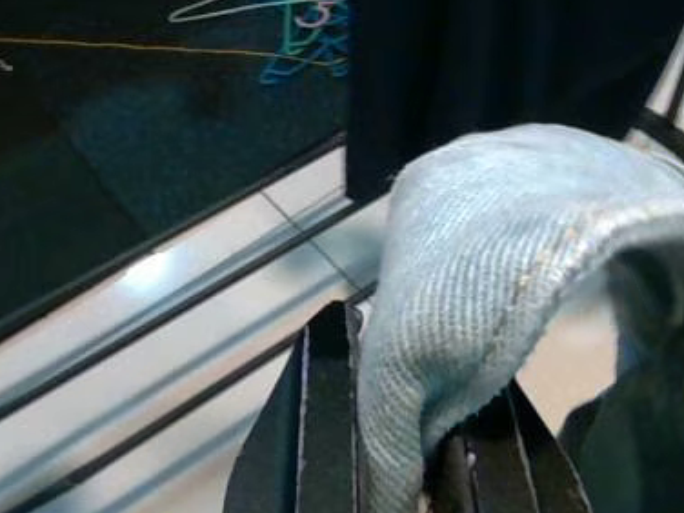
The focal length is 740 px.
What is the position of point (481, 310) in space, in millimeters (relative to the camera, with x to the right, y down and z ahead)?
(12, 5, 67)

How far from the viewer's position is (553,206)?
0.235ft

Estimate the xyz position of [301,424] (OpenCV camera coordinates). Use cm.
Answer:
(-0.4, 1.6, 7.4)

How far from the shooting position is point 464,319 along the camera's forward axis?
6.7 cm

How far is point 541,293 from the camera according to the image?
2.59 inches

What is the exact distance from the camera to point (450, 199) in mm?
80

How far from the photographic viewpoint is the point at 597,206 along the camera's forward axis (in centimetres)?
7.1

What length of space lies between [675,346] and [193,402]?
75.7cm

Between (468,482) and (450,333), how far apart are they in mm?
14

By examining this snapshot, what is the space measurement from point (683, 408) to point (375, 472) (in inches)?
1.99

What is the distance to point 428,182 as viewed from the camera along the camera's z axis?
8.7cm

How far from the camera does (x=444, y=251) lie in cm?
7.2

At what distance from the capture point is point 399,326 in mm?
70

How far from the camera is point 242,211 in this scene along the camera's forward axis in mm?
1104

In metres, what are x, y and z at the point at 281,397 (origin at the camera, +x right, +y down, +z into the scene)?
(-0.007, 0.015, 0.081)

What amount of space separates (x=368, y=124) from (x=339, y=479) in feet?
2.175
